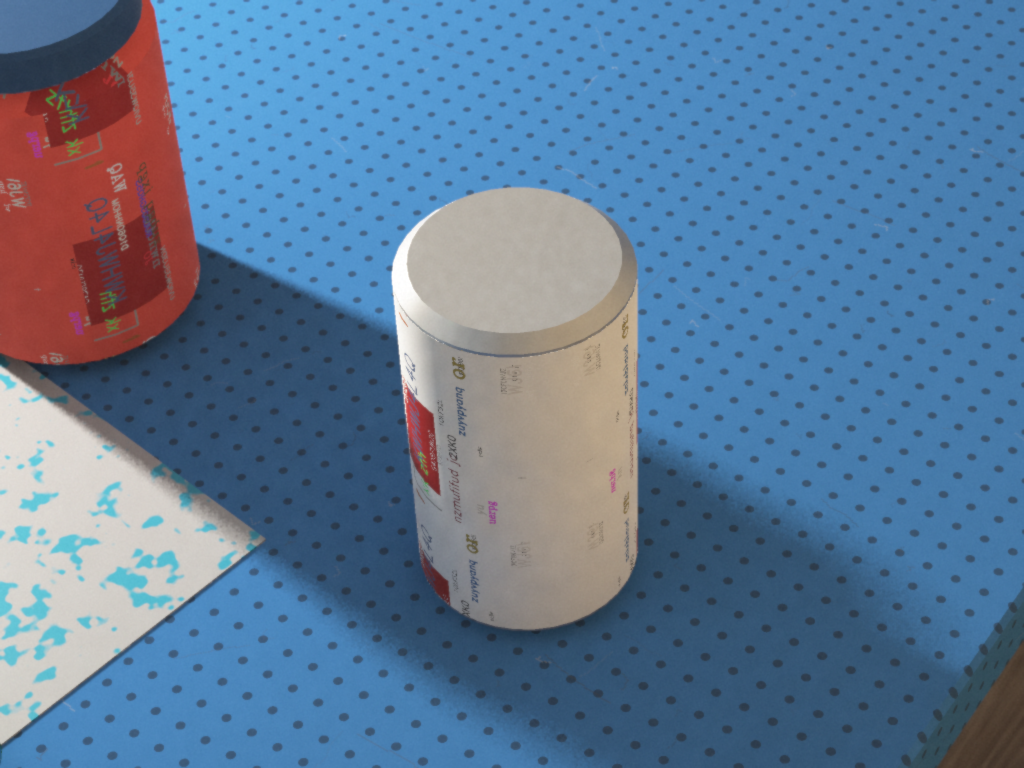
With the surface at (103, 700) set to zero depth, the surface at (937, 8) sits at 21.8 centimetres.
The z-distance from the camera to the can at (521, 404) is 62.9 centimetres.
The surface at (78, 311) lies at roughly 76.4 centimetres from the camera.
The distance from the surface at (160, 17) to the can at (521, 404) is 35.8 centimetres.
